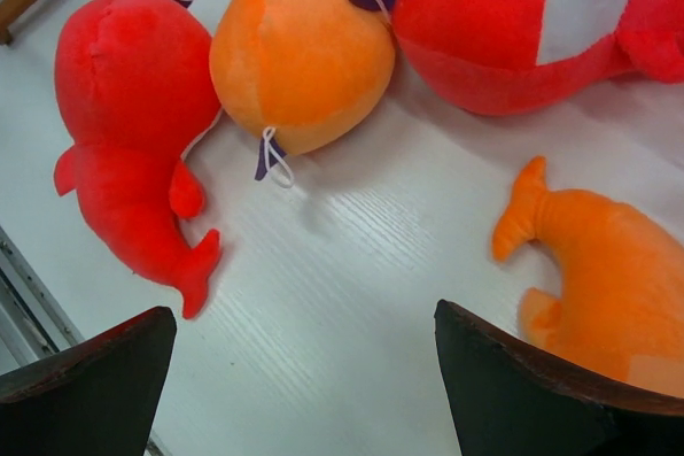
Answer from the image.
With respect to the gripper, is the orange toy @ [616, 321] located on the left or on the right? Right
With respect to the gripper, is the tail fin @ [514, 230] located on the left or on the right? Right
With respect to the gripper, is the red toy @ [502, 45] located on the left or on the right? Right
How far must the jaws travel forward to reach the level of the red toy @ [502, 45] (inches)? About 5.2in
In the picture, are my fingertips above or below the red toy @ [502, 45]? Below
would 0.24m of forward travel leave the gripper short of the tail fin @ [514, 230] No
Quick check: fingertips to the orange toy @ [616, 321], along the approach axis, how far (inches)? About 1.0in
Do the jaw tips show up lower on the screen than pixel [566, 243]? Yes
